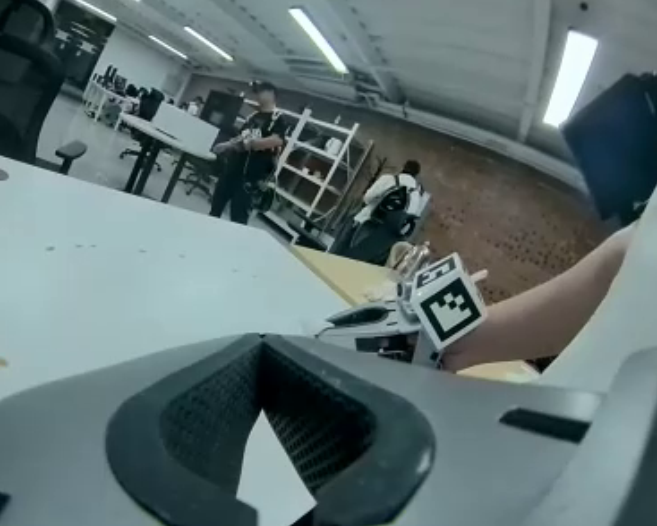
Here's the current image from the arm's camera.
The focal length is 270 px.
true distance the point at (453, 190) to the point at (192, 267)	379cm
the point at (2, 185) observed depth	20cm
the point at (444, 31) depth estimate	203cm
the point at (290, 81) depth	421cm
